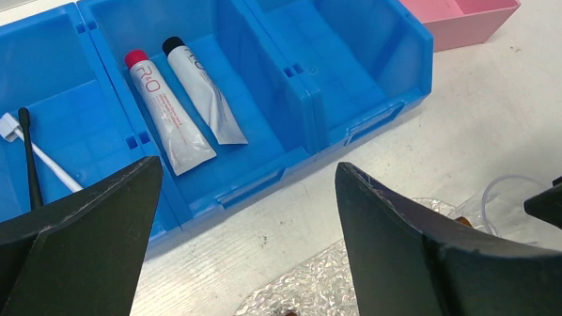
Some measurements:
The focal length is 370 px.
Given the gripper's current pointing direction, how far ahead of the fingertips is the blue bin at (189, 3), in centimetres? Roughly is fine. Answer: 29 centimetres from the fingertips.
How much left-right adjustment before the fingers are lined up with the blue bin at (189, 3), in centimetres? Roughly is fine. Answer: About 8 centimetres left, I think.
